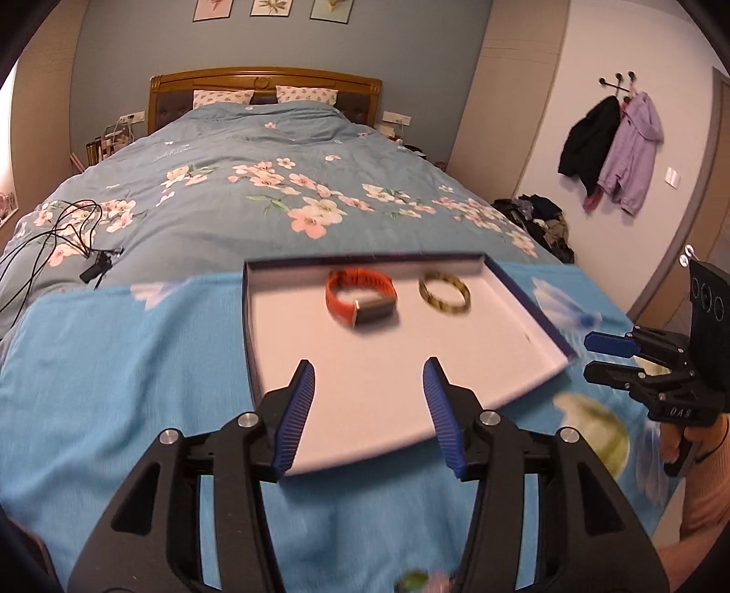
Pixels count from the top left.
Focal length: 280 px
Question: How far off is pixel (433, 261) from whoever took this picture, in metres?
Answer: 0.323 metres.

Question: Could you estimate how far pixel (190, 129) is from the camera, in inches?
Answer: 41.8 inches.

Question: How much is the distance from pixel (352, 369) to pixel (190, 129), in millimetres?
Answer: 1553 millimetres.

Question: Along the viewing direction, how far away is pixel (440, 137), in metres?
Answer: 2.274 metres.

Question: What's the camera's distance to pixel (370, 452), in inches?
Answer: 5.3 inches.

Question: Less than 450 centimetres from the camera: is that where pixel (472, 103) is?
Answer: Yep.

